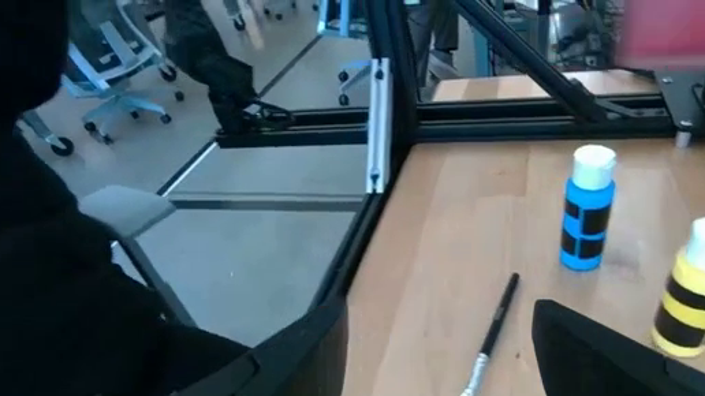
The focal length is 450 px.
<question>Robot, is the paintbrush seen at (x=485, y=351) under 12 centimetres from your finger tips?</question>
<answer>No.</answer>
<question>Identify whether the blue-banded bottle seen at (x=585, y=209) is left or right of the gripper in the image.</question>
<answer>Right.</answer>
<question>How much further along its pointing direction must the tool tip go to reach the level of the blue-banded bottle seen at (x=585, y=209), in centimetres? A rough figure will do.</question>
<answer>21 centimetres.</answer>
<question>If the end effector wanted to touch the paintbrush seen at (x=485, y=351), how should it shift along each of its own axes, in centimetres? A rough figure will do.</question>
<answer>Right: 5 centimetres / down: 13 centimetres / forward: 17 centimetres.</answer>
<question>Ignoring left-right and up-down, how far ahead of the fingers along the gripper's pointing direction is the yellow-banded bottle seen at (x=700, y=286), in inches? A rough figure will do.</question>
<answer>5 inches.</answer>
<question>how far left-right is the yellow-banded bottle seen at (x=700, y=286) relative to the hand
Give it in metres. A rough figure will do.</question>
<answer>Right: 0.16 metres.</answer>
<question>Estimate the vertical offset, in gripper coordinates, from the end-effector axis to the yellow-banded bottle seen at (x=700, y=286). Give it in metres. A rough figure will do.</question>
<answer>Down: 0.05 metres.</answer>
